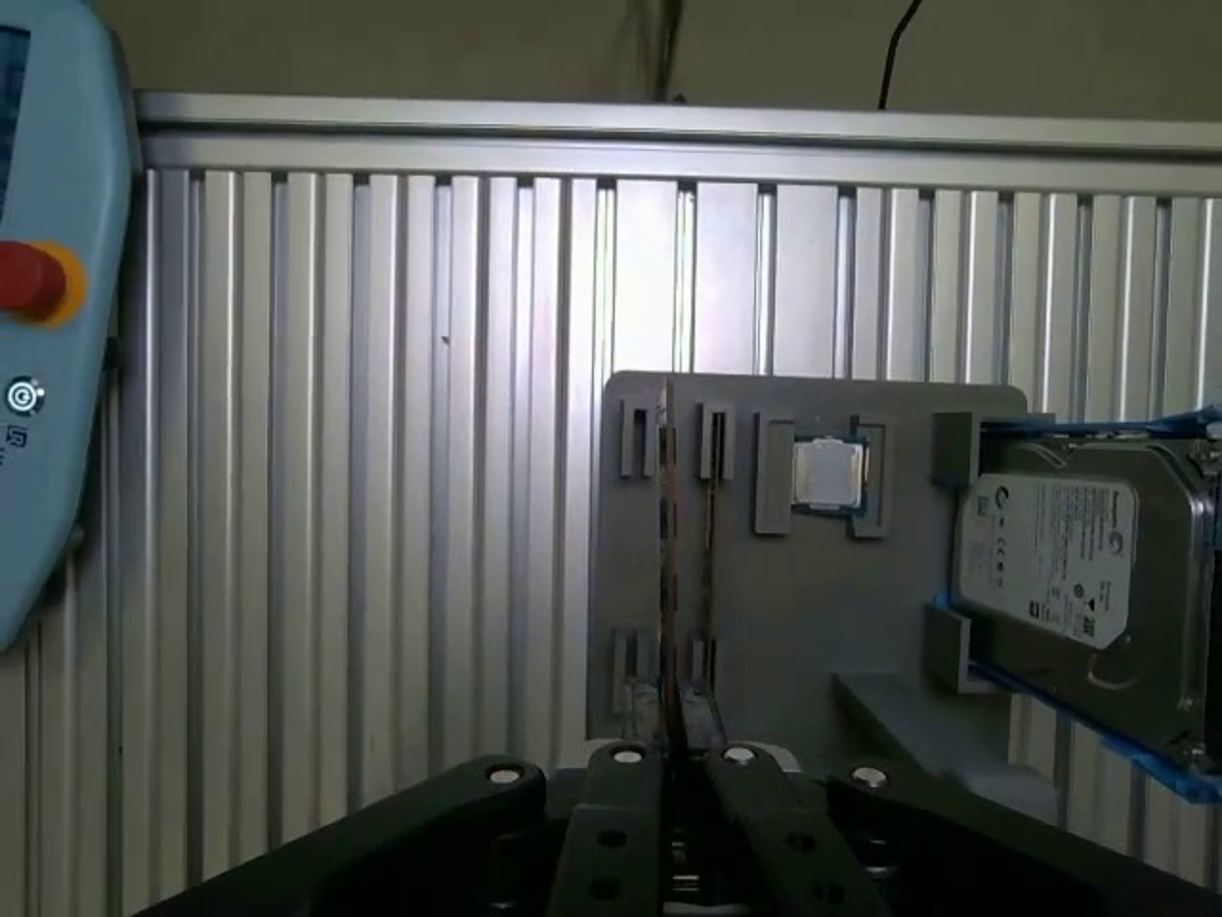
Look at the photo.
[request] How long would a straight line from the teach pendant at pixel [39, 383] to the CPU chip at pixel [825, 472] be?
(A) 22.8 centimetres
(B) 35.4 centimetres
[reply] (B) 35.4 centimetres
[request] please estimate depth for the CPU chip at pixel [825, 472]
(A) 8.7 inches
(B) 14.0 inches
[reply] (B) 14.0 inches
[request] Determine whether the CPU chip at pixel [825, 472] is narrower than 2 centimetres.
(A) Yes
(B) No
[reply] (B) No
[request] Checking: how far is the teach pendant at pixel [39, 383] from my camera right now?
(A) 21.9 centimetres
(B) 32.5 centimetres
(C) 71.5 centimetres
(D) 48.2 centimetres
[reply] (B) 32.5 centimetres
